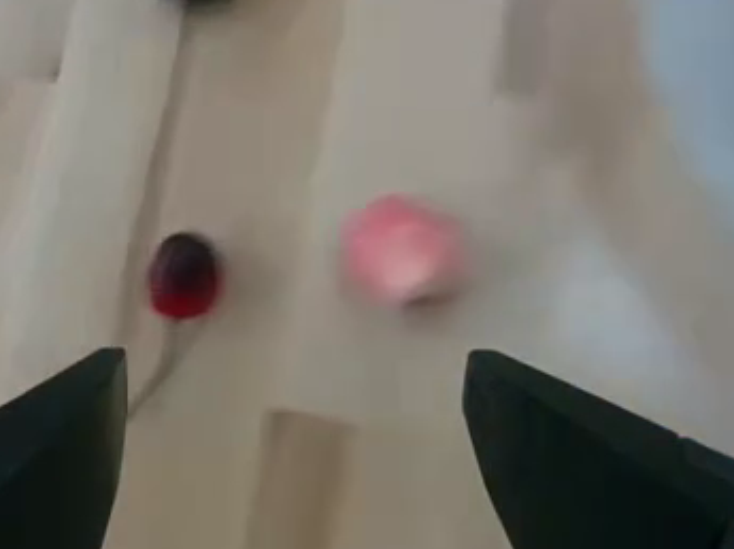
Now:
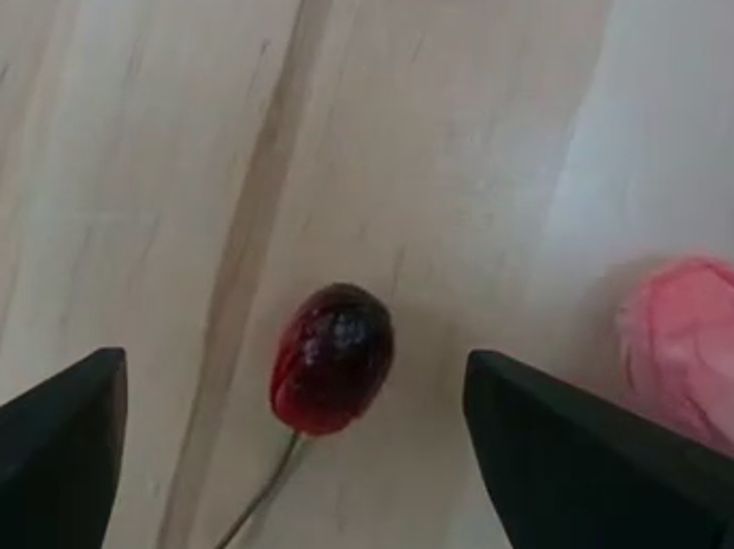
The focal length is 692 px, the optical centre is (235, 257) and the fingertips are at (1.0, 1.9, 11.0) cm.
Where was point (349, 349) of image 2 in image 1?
[188, 261]
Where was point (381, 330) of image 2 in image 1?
[211, 253]
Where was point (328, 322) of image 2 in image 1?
[173, 248]
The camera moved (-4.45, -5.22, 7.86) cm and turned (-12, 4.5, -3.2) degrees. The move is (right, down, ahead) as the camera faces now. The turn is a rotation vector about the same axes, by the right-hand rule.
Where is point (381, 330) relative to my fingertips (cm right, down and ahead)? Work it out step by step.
In image 1: (211, 253)
Lens distortion: small
With the camera's turn undone = (211, 253) rotated by (12, -4.5, 3.2) degrees = (159, 102)
Parallax in y = 102 - 330 = -228 px
Pixels from centre = 102 - 257 = -155 px
Depth = (focal length * move down - pixels from centre * move ahead) / parallax = (692 * (-5.22) - (-155) * 7.86) / (-228) = (-3612.24 - (-1218.3)) / (-228) = -2393.94 / (-228) = 10.5 cm
Right of the camera = (x - centre x) * depth / focal length = (381 - 235) * 10.5 / 692 = 2.2 cm
Down from the camera = (y - centre y) * depth / focal length = (330 - 257) * 10.5 / 692 = 1.1 cm
Offset = (right, down, depth) - fingertips = (2.2, 1.1, 10.5) - (1.0, 1.9, 11.0) = (1.2, -0.8, -0.5) cm
Between the fingers? yes
